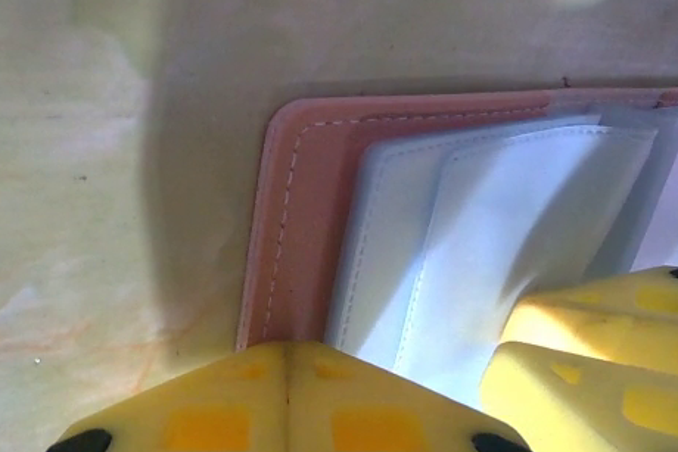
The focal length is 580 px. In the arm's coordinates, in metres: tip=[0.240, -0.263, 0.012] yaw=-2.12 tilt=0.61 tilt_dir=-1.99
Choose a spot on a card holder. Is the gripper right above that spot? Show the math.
Card holder: at (304, 230)
Spot straight below the gripper: (288, 336)
Error right in the image: about 0.001 m
Error up in the image: about 0.022 m
Image right, in the arm's axes = (cos(yaw), sin(yaw)) = (cos(-2.12), sin(-2.12)) = (-0.522, -0.853)
Image up, in the arm's axes = (-sin(yaw), cos(yaw)) = (0.853, -0.522)
Move = error right * image right + error up * image up = 0.001 * (-0.522, -0.853) + 0.022 * (0.853, -0.522) = (0.018, -0.012) m
Goal = tip + move = (0.240, -0.263) + (0.018, -0.012) = (0.258, -0.275) m
Length of the move = sqrt(0.018^2 + (-0.012)^2) = 0.022 m
Lined up (within 0.02 m)? 0.022 >= 0.02, so no
